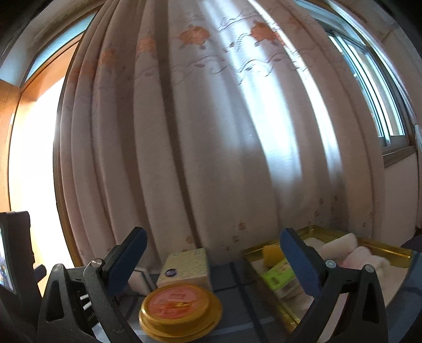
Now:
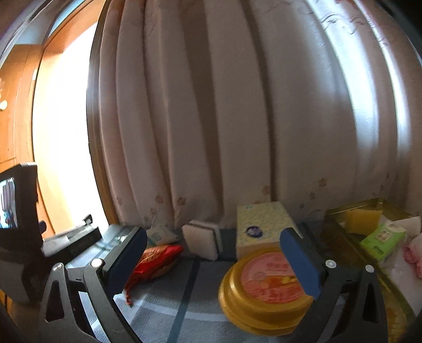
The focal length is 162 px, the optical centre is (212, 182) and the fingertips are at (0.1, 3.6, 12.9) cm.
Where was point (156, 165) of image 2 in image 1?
[104, 223]
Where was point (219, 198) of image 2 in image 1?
[154, 248]
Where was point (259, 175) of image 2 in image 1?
[180, 228]
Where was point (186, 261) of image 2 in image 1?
[129, 297]
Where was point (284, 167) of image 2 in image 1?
[200, 219]
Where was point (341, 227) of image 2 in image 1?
[251, 265]
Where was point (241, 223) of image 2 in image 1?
[165, 267]
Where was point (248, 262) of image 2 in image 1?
[158, 293]
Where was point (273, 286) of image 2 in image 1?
[168, 308]
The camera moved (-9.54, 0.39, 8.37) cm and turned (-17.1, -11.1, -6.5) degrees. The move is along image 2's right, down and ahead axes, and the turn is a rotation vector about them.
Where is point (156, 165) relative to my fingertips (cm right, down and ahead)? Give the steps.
Same point in image 1: (104, 223)
Lens distortion: too large to triangulate
Depth ~ 30.8 cm
Right of the camera ~ -11.2 cm
Down from the camera ~ -3.4 cm
From the fingertips = (right, down, depth) - fingertips = (-11.2, -3.4, 30.8) - (0.1, 3.6, 12.9) = (-11.3, -7.0, 17.9) cm
Between the fingers? no
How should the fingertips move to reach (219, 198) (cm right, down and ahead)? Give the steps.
Same point in image 1: (154, 248)
Lens distortion: too large to triangulate
Depth ~ 32.8 cm
Right of the camera = (x - centre x) * depth / focal length = (219 - 212) * 32.8 / 162 = 1.4 cm
Down from the camera = (y - centre y) * depth / focal length = (198 - 182) * 32.8 / 162 = 3.2 cm
From the fingertips = (right, down, depth) - fingertips = (1.4, 3.2, 32.8) - (0.1, 3.6, 12.9) = (1.3, -0.4, 19.9) cm
Between the fingers? no
